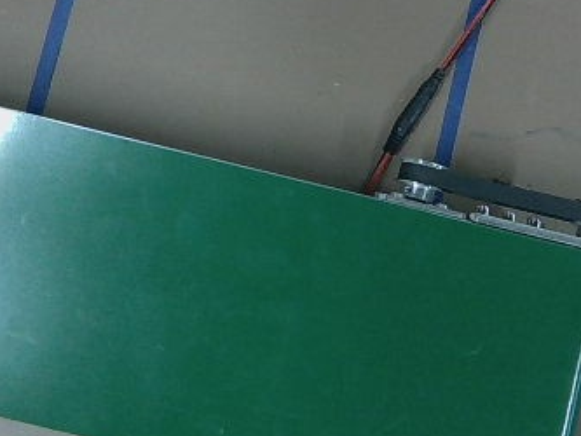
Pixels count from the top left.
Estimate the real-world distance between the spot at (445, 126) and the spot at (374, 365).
6.0 in
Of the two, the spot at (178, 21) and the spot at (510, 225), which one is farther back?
The spot at (178, 21)
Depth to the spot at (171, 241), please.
16.7 in
